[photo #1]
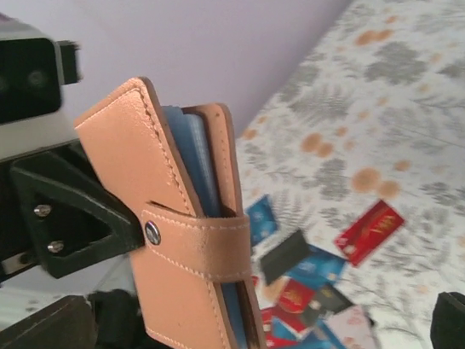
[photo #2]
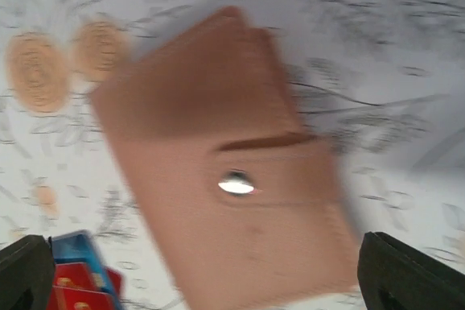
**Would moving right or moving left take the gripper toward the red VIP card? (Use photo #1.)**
right

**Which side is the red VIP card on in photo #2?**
left

